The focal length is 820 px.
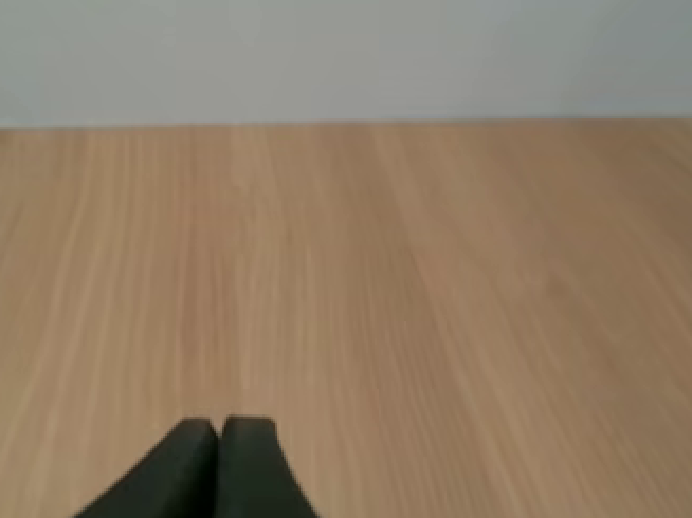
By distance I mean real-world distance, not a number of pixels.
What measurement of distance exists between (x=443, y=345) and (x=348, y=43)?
20.7 cm

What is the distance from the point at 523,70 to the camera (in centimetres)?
49.1

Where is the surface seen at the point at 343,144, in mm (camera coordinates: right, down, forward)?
(-2, -66, 469)

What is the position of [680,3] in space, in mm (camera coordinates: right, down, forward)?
(195, -150, 479)

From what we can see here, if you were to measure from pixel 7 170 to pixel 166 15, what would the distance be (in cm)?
11.9

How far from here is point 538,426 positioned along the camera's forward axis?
0.304 meters

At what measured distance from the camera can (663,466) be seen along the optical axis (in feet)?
0.958

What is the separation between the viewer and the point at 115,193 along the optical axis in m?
0.415

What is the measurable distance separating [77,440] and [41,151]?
0.709ft

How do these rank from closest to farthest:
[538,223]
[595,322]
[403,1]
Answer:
[595,322] < [538,223] < [403,1]

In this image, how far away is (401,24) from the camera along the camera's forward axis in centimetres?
46.2

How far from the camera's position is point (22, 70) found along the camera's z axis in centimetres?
44.7

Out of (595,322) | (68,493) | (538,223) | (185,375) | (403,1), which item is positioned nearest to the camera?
(68,493)

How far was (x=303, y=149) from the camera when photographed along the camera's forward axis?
18.26 inches

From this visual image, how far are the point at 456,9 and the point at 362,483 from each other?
289mm

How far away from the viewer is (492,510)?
0.272 m

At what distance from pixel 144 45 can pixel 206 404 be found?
23.4 centimetres

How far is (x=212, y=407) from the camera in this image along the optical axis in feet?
0.990

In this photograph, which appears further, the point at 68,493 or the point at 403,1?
the point at 403,1

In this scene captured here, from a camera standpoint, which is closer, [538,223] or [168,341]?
[168,341]

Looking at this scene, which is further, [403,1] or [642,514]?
[403,1]

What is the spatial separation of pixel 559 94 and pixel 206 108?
0.706 feet

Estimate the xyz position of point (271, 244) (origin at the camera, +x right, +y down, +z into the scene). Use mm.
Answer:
(-35, -7, 387)
